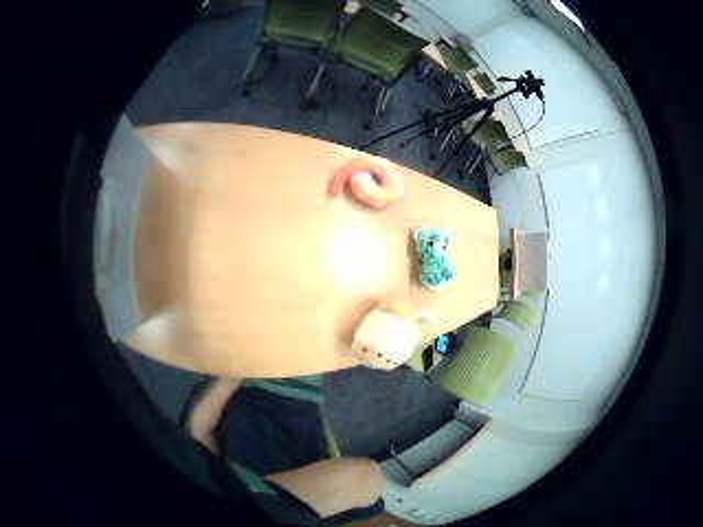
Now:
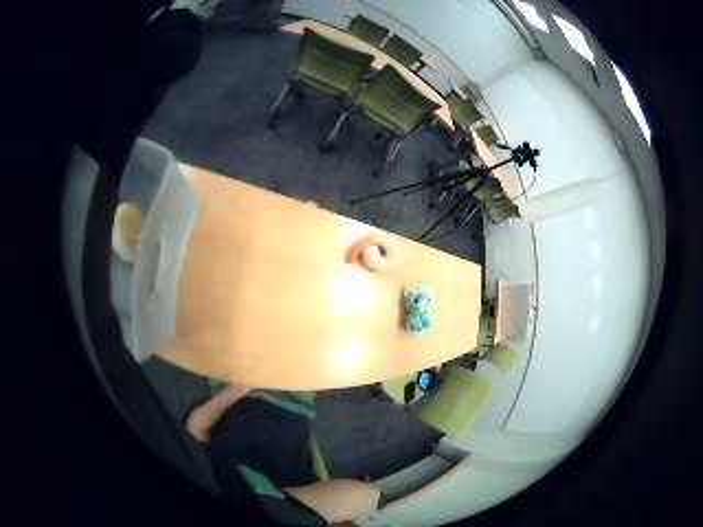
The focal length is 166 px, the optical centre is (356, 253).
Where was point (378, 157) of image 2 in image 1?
[368, 108]
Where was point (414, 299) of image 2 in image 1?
[428, 241]
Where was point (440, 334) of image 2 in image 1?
[460, 288]
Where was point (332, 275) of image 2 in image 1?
[315, 215]
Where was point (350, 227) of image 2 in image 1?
[330, 151]
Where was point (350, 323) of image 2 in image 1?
[345, 278]
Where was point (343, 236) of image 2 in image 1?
[323, 161]
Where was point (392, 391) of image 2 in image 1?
[410, 360]
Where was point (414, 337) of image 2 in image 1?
[430, 292]
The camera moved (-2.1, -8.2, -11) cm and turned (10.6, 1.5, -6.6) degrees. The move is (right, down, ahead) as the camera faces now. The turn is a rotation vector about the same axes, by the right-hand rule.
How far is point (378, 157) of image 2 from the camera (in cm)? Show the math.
In image 1: (368, 108)
Lens distortion: too large to triangulate
Depth by eye ~ 153.5 cm
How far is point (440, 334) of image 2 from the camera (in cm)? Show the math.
In image 1: (460, 288)
Lens distortion: too large to triangulate
Depth by eye ~ 57.1 cm
